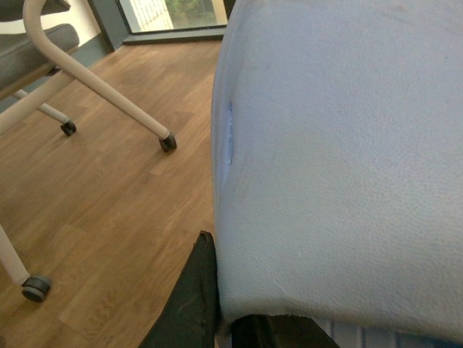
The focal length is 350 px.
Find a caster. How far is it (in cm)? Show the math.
Position in the image: (36, 288)
Edges: (25, 282), (47, 292)
Apparent size = √((47 - 25)² + (292 - 282)²) = 24 px
True size ≈ 5.1 cm
Distance = focal length · true size / apparent size = 350 · 5.1 / 24 = 74.4 cm
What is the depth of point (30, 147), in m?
1.375
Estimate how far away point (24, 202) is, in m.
1.079
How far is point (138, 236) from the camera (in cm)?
82.7
